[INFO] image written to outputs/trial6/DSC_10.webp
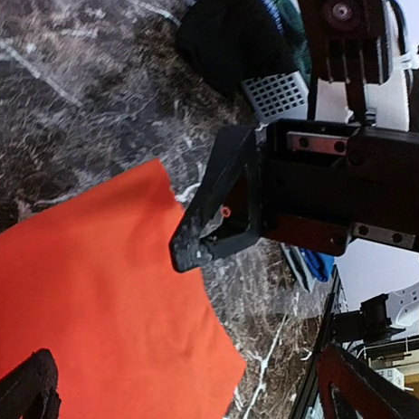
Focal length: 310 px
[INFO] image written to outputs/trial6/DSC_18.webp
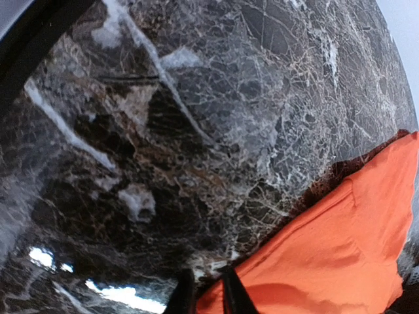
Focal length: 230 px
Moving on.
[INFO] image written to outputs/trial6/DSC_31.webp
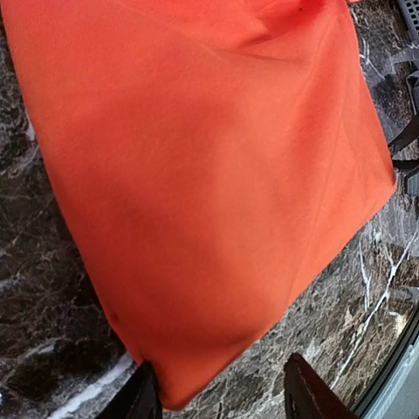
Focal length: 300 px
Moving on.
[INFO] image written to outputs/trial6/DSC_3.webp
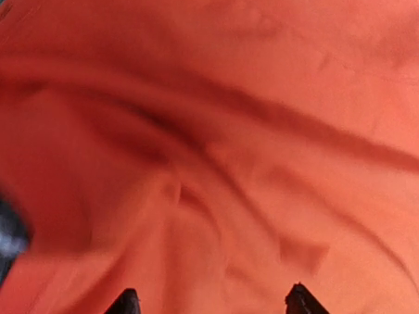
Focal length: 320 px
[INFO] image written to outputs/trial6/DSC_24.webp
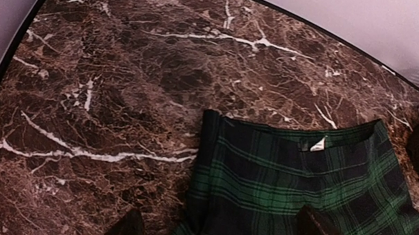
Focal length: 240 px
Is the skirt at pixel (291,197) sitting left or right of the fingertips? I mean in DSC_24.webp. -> right
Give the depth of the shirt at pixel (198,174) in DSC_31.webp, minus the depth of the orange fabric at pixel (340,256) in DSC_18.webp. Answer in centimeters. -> -5.1 centimeters
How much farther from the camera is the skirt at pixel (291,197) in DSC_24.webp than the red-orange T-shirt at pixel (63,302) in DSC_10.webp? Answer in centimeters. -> 13.6 centimeters
